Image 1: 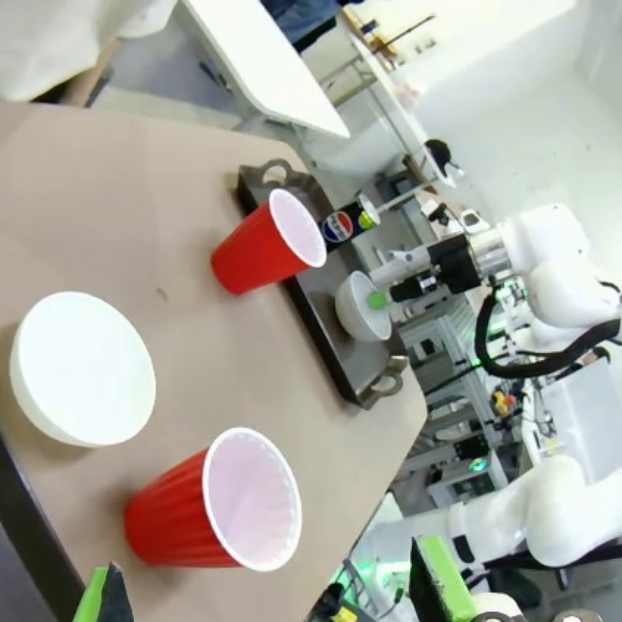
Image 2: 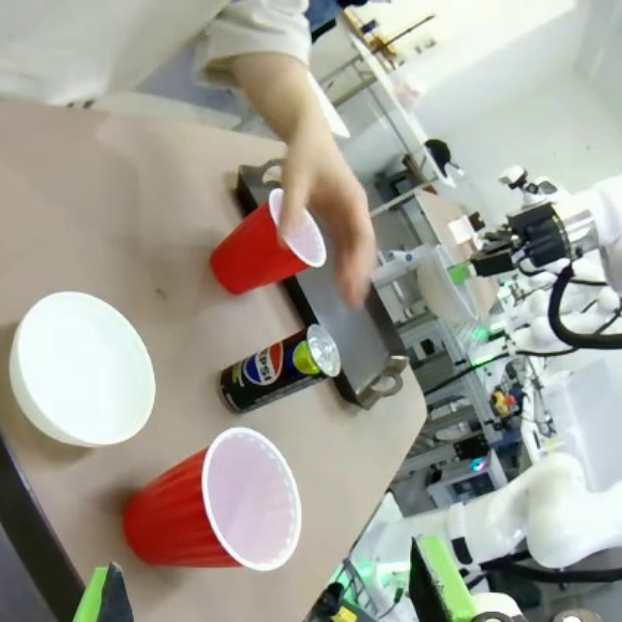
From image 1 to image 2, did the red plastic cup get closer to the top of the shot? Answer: No
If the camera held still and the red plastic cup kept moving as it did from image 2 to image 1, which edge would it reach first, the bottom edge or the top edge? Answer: The top edge
